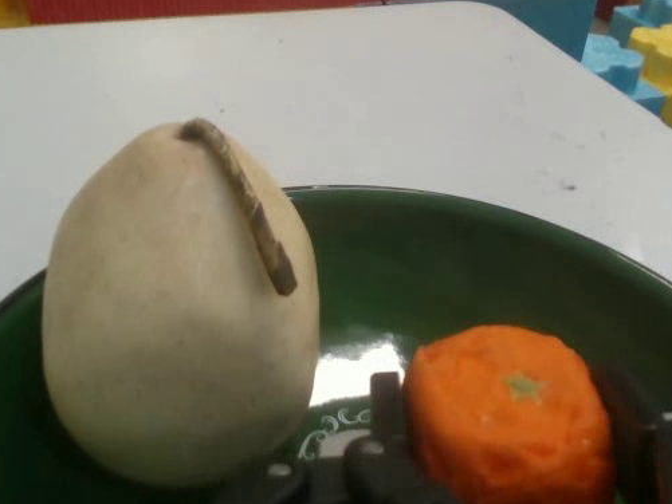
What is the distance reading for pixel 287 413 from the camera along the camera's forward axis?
19.6 cm

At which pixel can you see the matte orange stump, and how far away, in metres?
(511, 421), 0.168 metres

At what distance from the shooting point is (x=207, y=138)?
179mm

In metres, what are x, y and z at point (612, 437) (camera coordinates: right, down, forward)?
(0.057, 0.039, 0.167)

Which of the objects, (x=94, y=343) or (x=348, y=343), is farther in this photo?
(x=348, y=343)

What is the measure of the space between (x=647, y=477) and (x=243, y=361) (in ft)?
0.28

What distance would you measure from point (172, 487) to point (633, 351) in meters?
0.14

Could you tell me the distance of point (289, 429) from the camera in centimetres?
20.3

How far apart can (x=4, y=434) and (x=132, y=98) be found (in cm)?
23.3

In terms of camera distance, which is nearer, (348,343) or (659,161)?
(348,343)

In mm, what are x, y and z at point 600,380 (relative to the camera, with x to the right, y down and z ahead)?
(59, 29, 180)

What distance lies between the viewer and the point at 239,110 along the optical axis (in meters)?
0.40

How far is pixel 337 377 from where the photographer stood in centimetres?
25.1

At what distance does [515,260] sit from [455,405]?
10.6 centimetres

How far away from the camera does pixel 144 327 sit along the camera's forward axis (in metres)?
0.17

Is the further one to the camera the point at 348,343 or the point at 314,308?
the point at 348,343

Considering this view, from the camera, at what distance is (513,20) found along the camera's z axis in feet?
1.73

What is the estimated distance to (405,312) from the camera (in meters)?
0.27
